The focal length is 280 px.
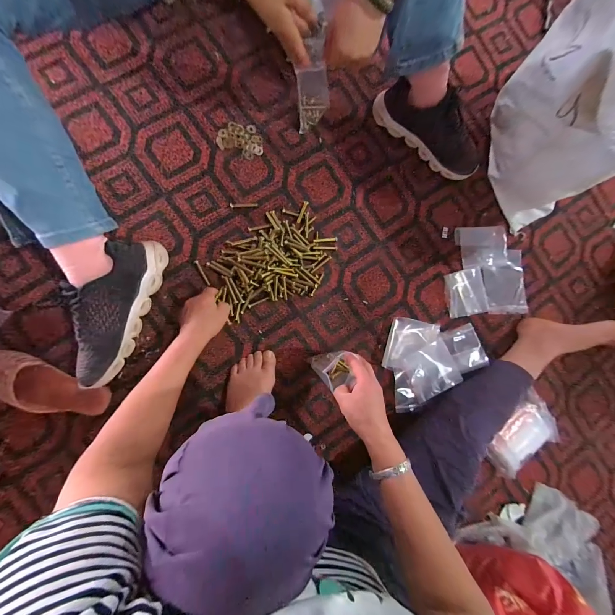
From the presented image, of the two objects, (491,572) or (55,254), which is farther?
(491,572)

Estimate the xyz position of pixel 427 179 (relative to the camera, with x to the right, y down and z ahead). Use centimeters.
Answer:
(26.5, -28.2, 61.1)

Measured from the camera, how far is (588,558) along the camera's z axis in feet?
2.058

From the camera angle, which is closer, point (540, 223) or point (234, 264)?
point (234, 264)

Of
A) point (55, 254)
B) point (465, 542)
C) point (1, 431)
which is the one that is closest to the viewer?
point (55, 254)

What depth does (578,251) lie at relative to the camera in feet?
2.221

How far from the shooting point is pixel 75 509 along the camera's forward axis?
9.01 inches

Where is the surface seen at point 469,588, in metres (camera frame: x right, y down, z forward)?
(0.176, 0.306, 0.301)

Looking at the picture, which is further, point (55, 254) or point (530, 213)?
point (530, 213)

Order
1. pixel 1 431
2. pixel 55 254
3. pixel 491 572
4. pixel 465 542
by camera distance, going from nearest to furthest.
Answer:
pixel 55 254, pixel 1 431, pixel 491 572, pixel 465 542

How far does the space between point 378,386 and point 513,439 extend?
1.317ft

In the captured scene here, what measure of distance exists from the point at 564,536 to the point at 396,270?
71.5 cm

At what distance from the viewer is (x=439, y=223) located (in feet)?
2.019

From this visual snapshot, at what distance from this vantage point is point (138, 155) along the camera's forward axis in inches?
20.85

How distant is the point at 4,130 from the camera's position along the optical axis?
1.135 feet

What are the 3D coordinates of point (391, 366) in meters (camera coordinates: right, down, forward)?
(0.173, 0.122, 0.570)

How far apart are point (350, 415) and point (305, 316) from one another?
22.6 cm

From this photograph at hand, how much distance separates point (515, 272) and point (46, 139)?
0.899m

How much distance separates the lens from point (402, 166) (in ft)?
1.981

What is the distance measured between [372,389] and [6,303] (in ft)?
2.128

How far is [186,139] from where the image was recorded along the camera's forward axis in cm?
54.4

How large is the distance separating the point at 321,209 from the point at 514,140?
39.8 centimetres

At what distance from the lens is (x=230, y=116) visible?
55.3 centimetres
